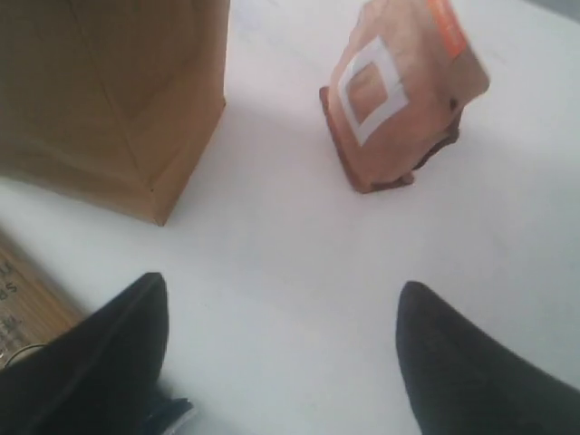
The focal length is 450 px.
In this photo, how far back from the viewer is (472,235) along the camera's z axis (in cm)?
40.8

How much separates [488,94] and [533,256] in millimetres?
185

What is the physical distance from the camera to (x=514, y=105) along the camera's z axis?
483mm

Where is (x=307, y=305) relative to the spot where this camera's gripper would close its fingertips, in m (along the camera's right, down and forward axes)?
(0.016, 0.057, 0.245)

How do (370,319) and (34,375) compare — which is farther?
(370,319)

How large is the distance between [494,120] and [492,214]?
11.2 centimetres

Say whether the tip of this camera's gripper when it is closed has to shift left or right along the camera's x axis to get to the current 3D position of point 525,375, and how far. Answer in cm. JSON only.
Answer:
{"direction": "right", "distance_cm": 4.2}

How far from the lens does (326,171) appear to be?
1.398 feet

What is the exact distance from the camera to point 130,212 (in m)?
0.367

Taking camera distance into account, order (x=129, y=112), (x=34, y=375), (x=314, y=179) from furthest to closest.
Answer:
(x=314, y=179)
(x=129, y=112)
(x=34, y=375)

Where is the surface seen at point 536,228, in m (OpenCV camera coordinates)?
(0.228, 0.029, 0.416)

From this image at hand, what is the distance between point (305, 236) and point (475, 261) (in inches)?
5.93

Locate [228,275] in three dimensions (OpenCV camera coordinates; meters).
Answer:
(-0.050, 0.064, 0.371)

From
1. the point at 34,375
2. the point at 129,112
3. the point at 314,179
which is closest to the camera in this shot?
the point at 34,375

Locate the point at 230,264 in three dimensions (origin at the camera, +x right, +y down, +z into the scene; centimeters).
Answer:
(-4.9, 5.6, 37.5)

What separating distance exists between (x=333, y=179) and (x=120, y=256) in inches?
7.81

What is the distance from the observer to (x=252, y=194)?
0.407 m

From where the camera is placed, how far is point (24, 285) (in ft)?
1.077

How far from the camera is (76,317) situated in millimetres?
333

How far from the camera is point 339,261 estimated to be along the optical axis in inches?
15.18

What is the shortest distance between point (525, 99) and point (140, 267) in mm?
429

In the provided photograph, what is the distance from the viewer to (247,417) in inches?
12.69

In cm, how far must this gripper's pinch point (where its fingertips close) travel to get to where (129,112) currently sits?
15.4

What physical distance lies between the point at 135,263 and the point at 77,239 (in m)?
0.053

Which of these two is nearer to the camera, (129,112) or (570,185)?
(129,112)

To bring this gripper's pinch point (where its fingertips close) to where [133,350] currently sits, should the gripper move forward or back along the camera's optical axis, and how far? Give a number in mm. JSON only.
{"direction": "back", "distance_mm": 28}

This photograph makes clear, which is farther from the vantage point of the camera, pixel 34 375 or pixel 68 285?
pixel 68 285
